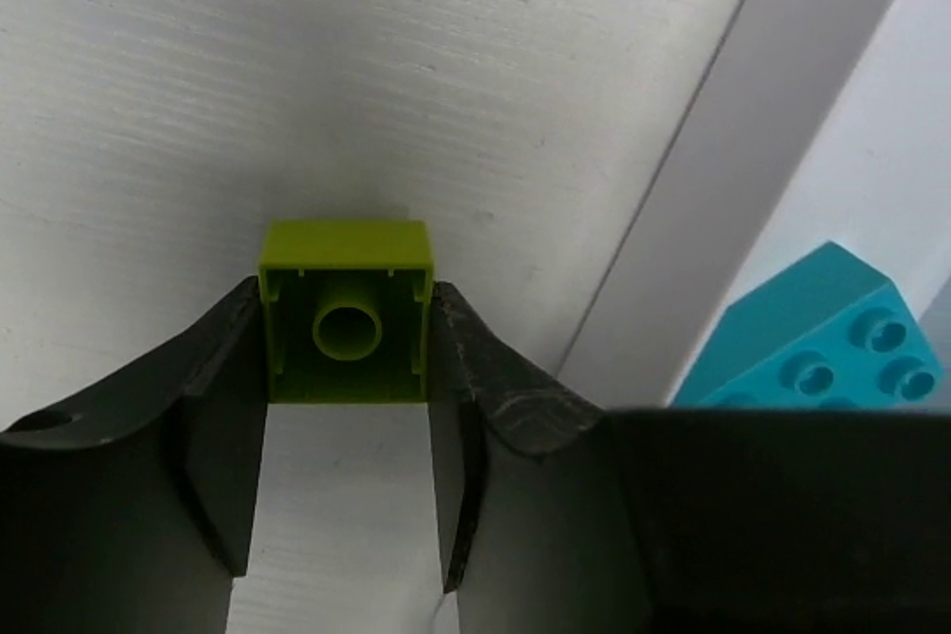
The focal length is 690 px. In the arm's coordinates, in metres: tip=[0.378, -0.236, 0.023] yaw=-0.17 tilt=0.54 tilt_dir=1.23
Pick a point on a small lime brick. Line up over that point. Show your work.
Small lime brick: at (345, 252)
Where the gripper would land: (350, 296)
Error right in the picture ≈ -0.002 m
Error up in the picture ≈ 0.017 m
Picture right, in the arm's axes = (cos(yaw), sin(yaw)) = (cos(-0.17), sin(-0.17)) = (0.986, -0.169)
Picture up, in the arm's axes = (-sin(yaw), cos(yaw)) = (0.169, 0.986)
Move = error right * picture right + error up * picture up = -0.002 * (0.986, -0.169) + 0.017 * (0.169, 0.986) = (0.001, 0.017) m
Goal = tip + move = (0.378, -0.236) + (0.001, 0.017) = (0.379, -0.219) m
Length of the move = sqrt(0.001^2 + 0.017^2) = 0.017 m
Already lined up (within 0.02 m)? 0.017 < 0.02, so yes
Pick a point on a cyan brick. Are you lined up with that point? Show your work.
Cyan brick: at (827, 336)
Where the gripper would land: (350, 296)
Error right in the picture ≈ 0.097 m
Error up in the picture ≈ -0.005 m
Picture right, in the arm's axes = (cos(yaw), sin(yaw)) = (cos(-0.17), sin(-0.17)) = (0.986, -0.169)
Picture up, in the arm's axes = (-sin(yaw), cos(yaw)) = (0.169, 0.986)
Move = error right * picture right + error up * picture up = 0.097 * (0.986, -0.169) + (-0.005) * (0.169, 0.986) = (0.095, -0.021) m
Goal = tip + move = (0.378, -0.236) + (0.095, -0.021) = (0.473, -0.257) m
Length of the move = sqrt(0.095^2 + (-0.021)^2) = 0.097 m
Lined up (within 0.02 m)? 0.097 >= 0.02, so no
